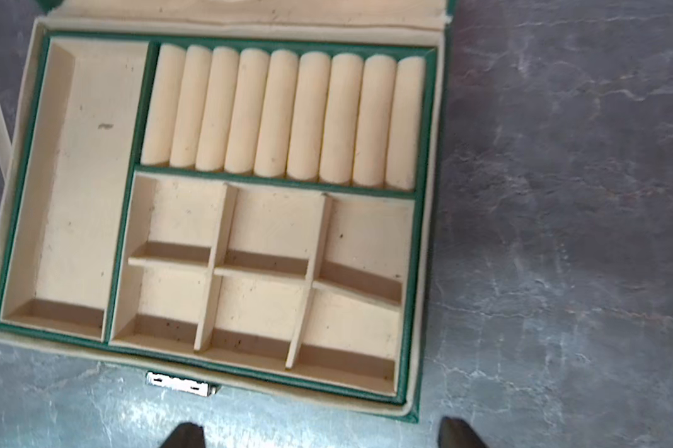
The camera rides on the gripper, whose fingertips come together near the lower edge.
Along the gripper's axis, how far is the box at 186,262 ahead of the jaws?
Approximately 122 mm.
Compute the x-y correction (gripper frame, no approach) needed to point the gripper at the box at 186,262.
Left 69 mm, down 36 mm.
